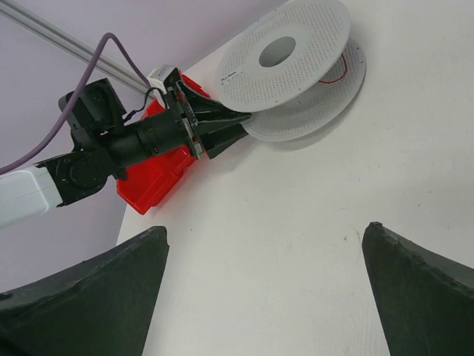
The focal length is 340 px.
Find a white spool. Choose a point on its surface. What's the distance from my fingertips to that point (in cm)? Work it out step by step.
Where the fingertips would meet: pixel (264, 231), depth ≈ 14.9 cm
White spool: pixel (283, 51), depth ≈ 47.3 cm
Ahead = object depth - fingertip depth = 47.3 - 14.9 = 32.4 cm
Right of the fingertips ≈ 2.4 cm
Down from the fingertips ≈ -21.4 cm
Total distance = sqrt(ahead^2 + right^2 + down^2) = sqrt(32.4^2 + 2.4^2 + (-21.4)^2) = 38.9 cm
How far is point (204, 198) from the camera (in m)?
0.59
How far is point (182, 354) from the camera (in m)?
0.49
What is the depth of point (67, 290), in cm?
7.8
